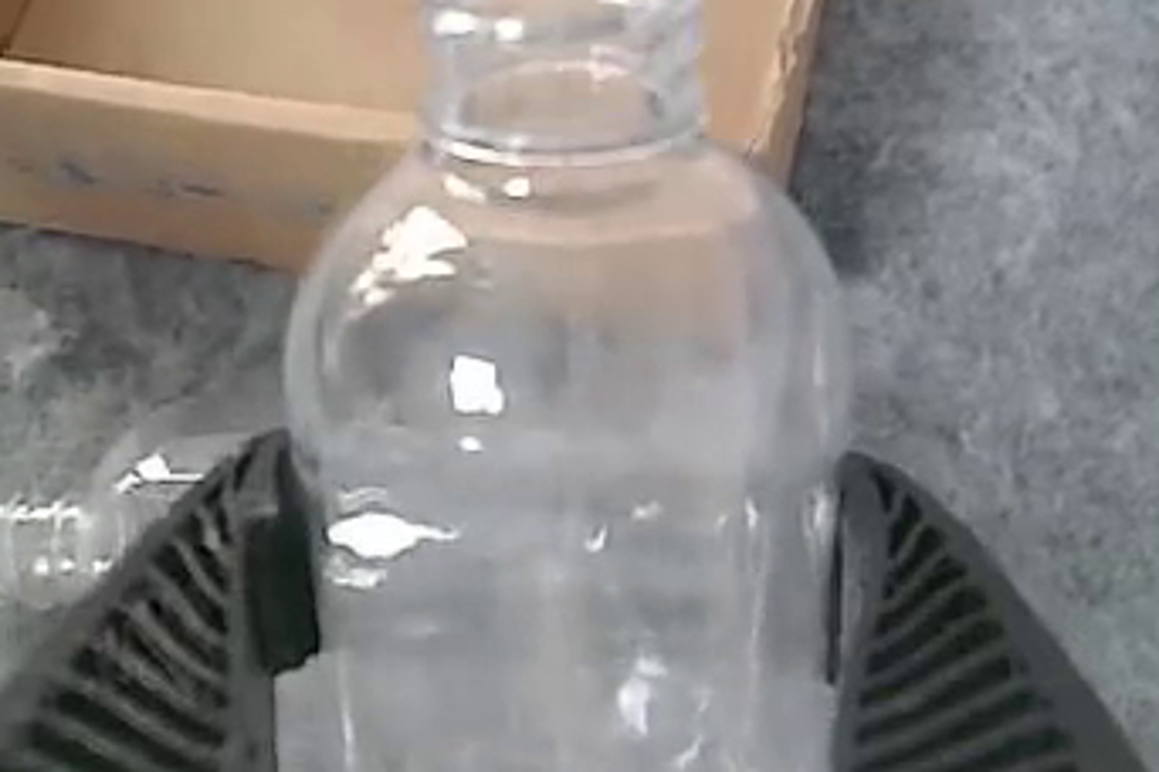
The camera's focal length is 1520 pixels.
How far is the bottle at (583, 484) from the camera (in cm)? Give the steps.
True size ≈ 4.3 cm
Edge pixels: (308, 481), (827, 487)
Size in the image = √((827 − 308)² + (487 − 481)²) = 519 px
Distance from the camera = focal length × true size ÷ size in the image = 1520 × 4.3 ÷ 519 = 12.6 cm
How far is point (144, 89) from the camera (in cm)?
21.4
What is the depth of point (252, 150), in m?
0.217
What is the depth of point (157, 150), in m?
0.225
